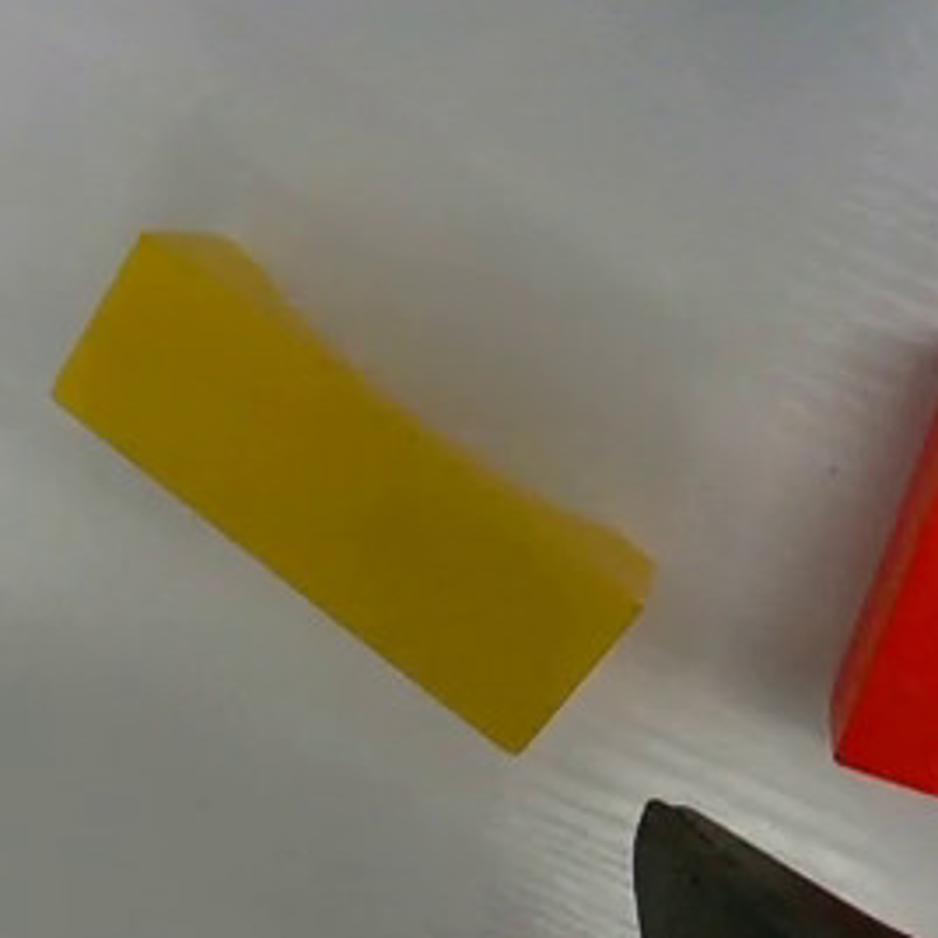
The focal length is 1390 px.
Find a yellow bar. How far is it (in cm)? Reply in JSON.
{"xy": [491, 593], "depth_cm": 16.5}
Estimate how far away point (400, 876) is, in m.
0.21
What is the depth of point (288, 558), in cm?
17.2
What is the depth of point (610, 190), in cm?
17.0
